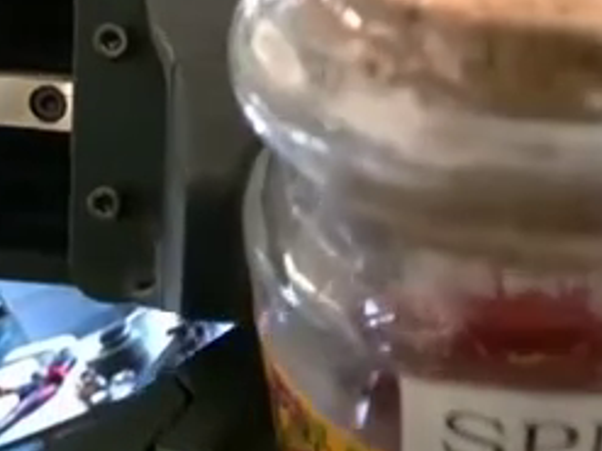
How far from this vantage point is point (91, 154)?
122 millimetres

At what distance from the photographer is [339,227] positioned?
6.3 cm

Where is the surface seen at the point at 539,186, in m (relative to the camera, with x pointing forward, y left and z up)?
(0.054, -0.017, 0.003)

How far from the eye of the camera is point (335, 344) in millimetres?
65

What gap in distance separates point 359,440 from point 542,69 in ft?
0.112

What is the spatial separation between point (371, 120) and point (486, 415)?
2.5cm

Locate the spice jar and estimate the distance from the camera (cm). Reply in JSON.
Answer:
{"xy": [549, 191], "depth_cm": 5.4}

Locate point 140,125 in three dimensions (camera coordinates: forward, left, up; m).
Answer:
(0.120, 0.023, 0.015)

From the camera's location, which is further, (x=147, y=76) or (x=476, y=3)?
(x=147, y=76)

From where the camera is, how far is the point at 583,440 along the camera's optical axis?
0.060 m

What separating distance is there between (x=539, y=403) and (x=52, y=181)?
0.365 feet

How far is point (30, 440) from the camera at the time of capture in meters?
1.947

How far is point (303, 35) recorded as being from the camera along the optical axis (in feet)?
0.202

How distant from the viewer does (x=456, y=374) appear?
61mm

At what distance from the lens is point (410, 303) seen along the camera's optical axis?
61 mm

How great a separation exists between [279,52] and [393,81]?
0.010 meters
